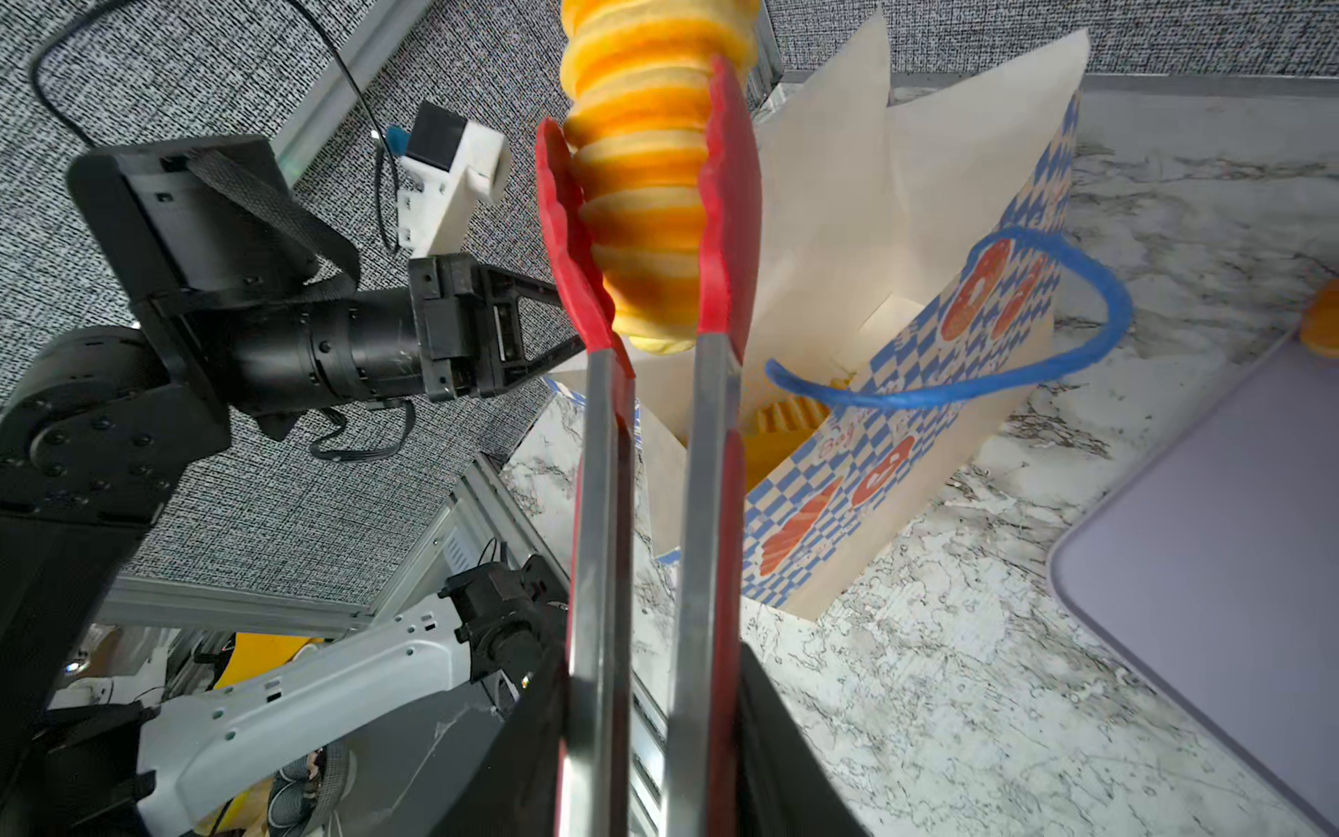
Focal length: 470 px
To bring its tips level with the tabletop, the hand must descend 36.0 cm.
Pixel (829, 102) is 26.6 cm above the tabletop.
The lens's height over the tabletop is 45.2 cm.
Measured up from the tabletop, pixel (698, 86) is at 39.2 cm.
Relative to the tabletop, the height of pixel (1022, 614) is 0.0 cm.
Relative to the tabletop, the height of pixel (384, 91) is 35.8 cm.
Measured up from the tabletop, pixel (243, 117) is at 42.9 cm.
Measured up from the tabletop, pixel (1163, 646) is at 0.0 cm.
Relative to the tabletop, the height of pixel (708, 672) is 37.5 cm.
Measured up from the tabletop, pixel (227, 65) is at 45.7 cm.
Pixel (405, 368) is 34.4 cm above the tabletop.
